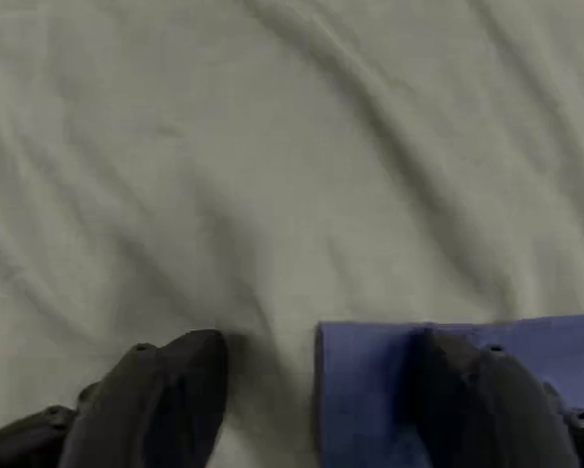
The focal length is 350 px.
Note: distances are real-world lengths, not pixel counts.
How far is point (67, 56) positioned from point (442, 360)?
0.20 meters

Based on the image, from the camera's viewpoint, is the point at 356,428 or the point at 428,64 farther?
the point at 428,64

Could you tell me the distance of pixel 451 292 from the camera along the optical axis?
0.374 ft

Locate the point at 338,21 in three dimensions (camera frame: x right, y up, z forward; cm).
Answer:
(2.0, 9.2, 13.4)

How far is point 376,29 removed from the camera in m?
0.13

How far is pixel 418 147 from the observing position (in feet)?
0.40

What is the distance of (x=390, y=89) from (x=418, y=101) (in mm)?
12

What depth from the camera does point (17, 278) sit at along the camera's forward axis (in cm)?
12.1

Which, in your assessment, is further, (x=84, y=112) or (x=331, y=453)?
(x=84, y=112)

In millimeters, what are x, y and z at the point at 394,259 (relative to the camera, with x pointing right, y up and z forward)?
(35, -9, 117)

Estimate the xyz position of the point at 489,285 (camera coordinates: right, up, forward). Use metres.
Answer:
(0.070, -0.020, 0.114)

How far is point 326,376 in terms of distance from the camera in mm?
105

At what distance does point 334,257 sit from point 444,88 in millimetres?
82

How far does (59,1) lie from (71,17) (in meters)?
0.02

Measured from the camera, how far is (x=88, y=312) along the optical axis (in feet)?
0.39

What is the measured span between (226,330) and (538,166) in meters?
0.14

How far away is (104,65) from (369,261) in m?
0.14

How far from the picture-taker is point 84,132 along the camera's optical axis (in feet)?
0.43

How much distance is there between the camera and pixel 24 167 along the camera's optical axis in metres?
0.13

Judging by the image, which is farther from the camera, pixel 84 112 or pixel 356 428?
pixel 84 112

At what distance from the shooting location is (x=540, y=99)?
0.12 m
